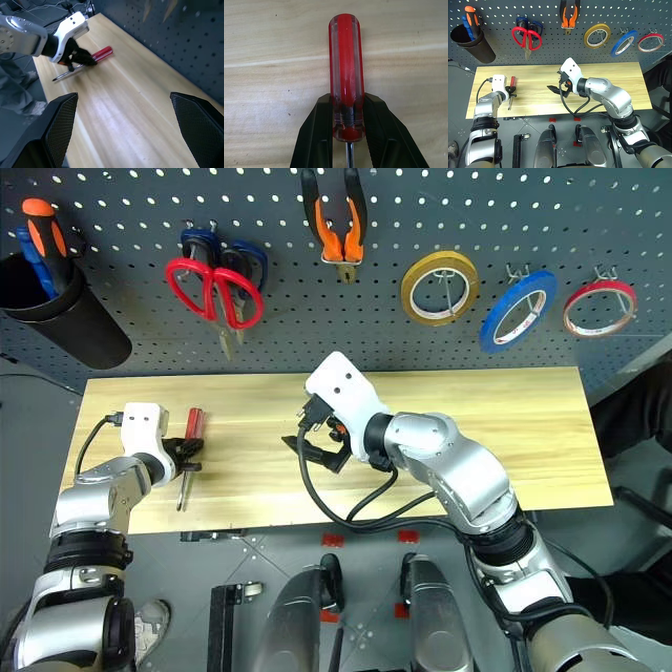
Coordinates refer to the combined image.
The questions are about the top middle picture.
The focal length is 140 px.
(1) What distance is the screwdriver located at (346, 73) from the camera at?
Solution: About 9.1 centimetres
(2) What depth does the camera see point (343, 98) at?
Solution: About 8.8 centimetres
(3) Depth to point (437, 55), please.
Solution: About 11.2 centimetres
